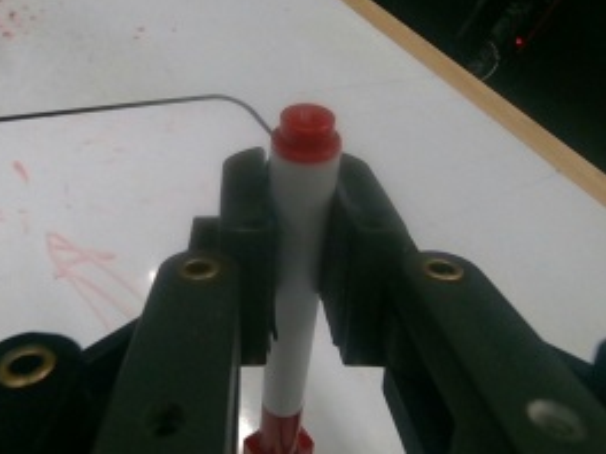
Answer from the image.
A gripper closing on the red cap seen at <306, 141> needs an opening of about one centimetre.
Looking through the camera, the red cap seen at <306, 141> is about eight centimetres away.
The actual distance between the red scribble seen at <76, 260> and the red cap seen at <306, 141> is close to thirteen centimetres.
